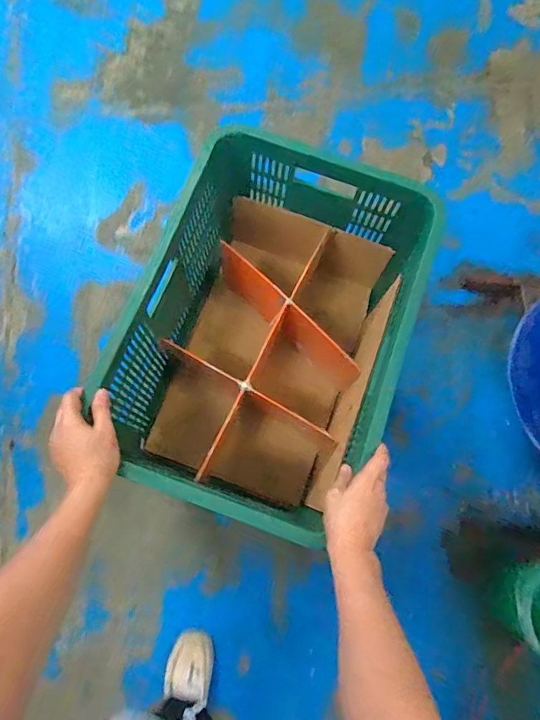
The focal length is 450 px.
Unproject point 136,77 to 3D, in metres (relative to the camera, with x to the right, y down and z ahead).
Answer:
(-0.415, -0.877, 1.379)

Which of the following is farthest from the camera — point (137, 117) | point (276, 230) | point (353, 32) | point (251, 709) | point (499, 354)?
point (353, 32)

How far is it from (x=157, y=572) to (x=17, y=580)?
75.9 cm

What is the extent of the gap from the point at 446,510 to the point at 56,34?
1.89 metres

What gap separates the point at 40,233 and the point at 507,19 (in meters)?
1.67

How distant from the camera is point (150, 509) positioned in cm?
106.7

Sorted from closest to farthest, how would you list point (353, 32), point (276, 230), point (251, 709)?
1. point (276, 230)
2. point (251, 709)
3. point (353, 32)

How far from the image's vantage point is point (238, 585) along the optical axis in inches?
41.30

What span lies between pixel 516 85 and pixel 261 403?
1.46 meters

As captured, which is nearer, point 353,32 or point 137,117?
point 137,117

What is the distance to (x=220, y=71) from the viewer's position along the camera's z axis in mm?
1391

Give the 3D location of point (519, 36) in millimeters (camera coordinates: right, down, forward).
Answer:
(825, -1072, 1505)

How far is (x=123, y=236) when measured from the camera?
124.8cm

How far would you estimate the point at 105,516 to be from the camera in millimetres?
1039

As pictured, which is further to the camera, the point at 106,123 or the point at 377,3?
the point at 377,3

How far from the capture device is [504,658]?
1105 mm

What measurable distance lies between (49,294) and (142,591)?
80.0 cm

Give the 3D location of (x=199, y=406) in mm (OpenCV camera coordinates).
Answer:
(-134, 88, 841)

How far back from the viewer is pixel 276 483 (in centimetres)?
82.5

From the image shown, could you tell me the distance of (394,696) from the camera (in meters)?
0.34

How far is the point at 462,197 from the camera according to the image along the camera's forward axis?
1.37 meters

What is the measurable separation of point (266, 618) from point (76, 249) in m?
1.08

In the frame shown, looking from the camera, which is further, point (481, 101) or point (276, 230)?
point (481, 101)
